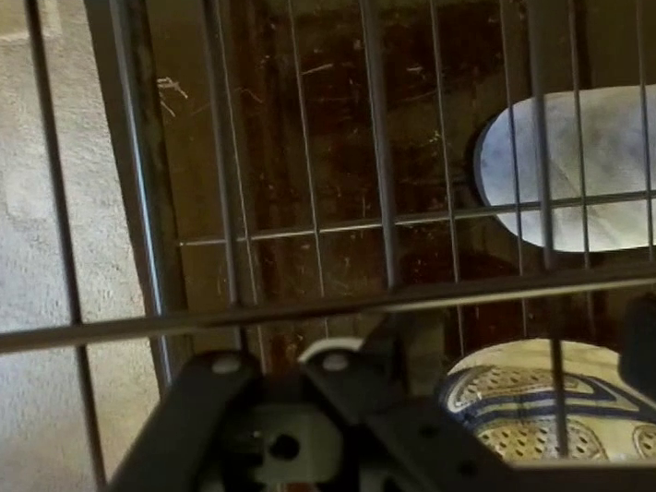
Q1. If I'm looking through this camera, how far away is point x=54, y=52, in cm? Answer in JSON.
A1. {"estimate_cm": 119.9}

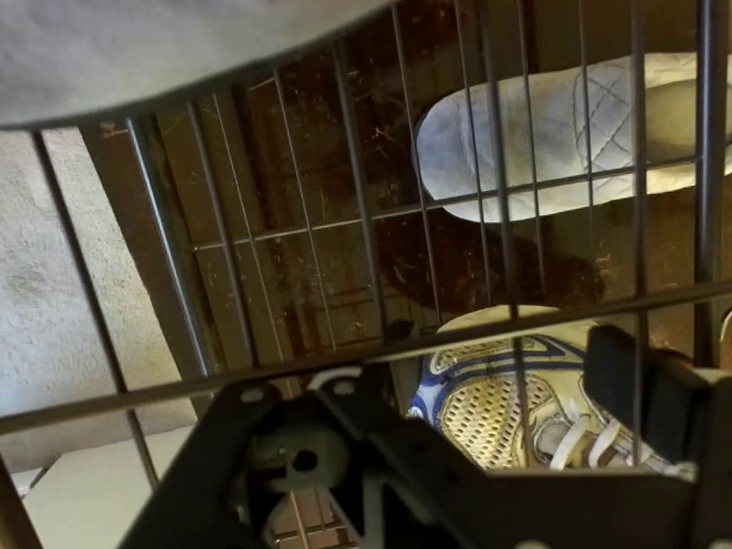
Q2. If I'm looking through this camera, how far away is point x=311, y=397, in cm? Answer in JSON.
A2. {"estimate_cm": 12.3}

